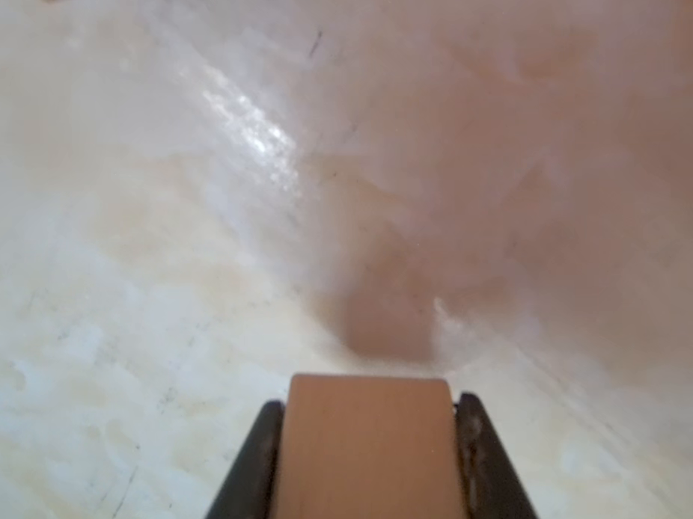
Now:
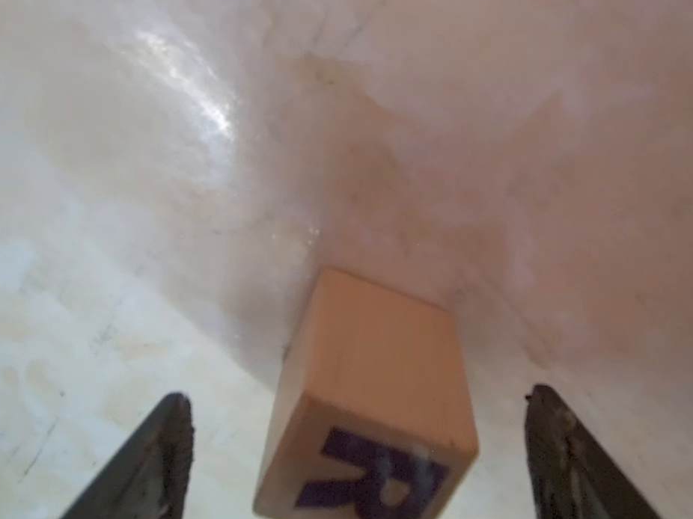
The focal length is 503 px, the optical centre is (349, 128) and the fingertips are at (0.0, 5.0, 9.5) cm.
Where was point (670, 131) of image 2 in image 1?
[650, 188]
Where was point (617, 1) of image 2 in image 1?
[580, 82]
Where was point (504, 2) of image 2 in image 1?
[478, 93]
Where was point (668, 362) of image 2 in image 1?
[683, 394]
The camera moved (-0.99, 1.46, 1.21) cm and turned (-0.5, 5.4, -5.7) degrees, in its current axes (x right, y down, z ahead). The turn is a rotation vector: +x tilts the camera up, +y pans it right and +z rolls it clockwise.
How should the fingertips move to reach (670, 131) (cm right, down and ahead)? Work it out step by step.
In image 1: (650, 188)
Lens distortion: small
With the camera's turn undone = (650, 188) rotated by (0.5, -5.4, 5.7) degrees = (582, 207)
Parallax in x = 582 − 670 = -88 px
Pixels from centre = 582 − 349 = 233 px
Depth = (focal length × move right − pixels from centre × move ahead) ÷ parallax = (503 × (-0.99) − 233 × 1.21) ÷ (-88) = (-497.97 − 281.93) ÷ (-88) = -779.9 ÷ (-88) = 8.9 cm
Right of the camera = (x − centre x) × depth ÷ focal length = (670 − 349) × 8.9 ÷ 503 = 5.7 cm
Down from the camera = (y − centre y) × depth ÷ focal length = (131 − 128) × 8.9 ÷ 503 = 0.1 cm
Offset = (right, down, depth) − fingertips = (5.7, 0.1, 8.9) − (0.0, 5.0, 9.5) = (5.7, -4.9, -0.6) cm
Between the fingers? no
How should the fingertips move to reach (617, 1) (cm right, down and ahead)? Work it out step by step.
In image 1: (580, 82)
Lens distortion: small
With the camera's turn undone = (580, 82) rotated by (0.5, -5.4, 5.7) degrees = (528, 99)
Parallax in y = 99 − 1 = 98 px
Pixels from centre = 99 − 128 = -29 px
Depth = (focal length × move down − pixels from centre × move ahead) ÷ parallax = (503 × 1.46 − (-29) × 1.21) ÷ 98 = (734.38 − (-35.09)) ÷ 98 = 769.47 ÷ 98 = 7.9 cm
Right of the camera = (x − centre x) × depth ÷ focal length = (617 − 349) × 7.9 ÷ 503 = 4.2 cm
Down from the camera = (y − centre y) × depth ÷ focal length = (1 − 128) × 7.9 ÷ 503 = -2.0 cm
Offset = (right, down, depth) − fingertips = (4.2, -2.0, 7.9) − (0.0, 5.0, 9.5) = (4.2, -7.0, -1.6) cm
Between the fingers? no
